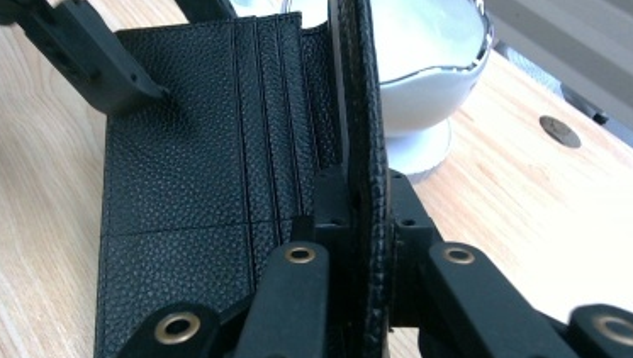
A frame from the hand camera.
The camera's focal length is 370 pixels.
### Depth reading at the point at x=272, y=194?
about 14.4 centimeters

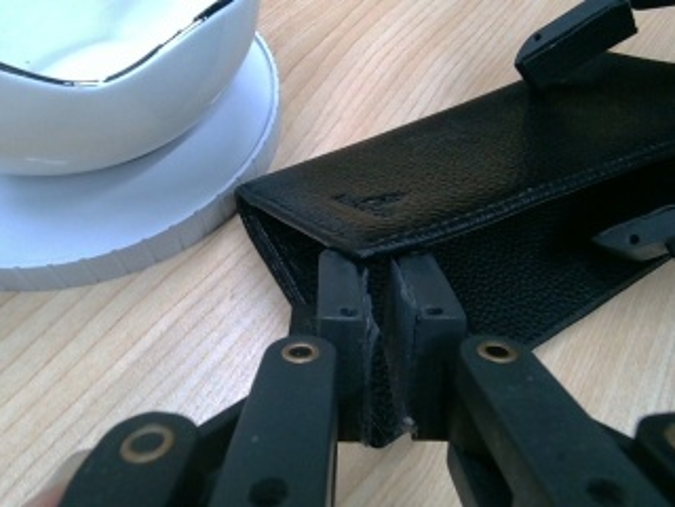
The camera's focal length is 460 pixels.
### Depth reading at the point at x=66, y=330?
about 14.7 centimeters

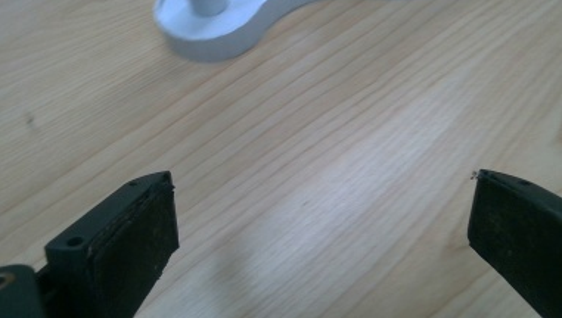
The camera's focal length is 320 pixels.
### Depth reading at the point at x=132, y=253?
about 7.2 centimeters

